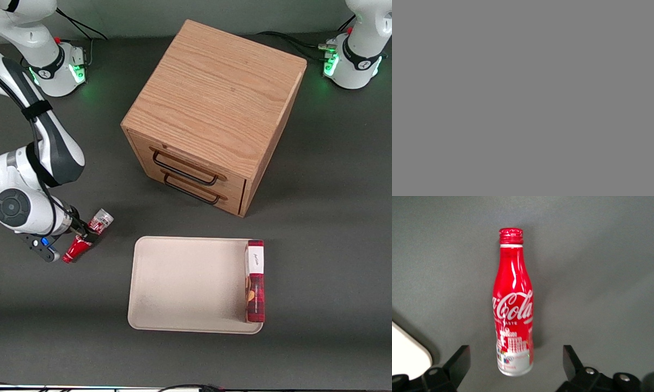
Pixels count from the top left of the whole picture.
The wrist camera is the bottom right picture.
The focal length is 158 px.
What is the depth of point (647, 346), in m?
0.278
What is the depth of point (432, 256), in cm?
19.9
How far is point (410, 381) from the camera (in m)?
0.096
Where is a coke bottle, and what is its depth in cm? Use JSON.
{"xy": [513, 306], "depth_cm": 17.8}
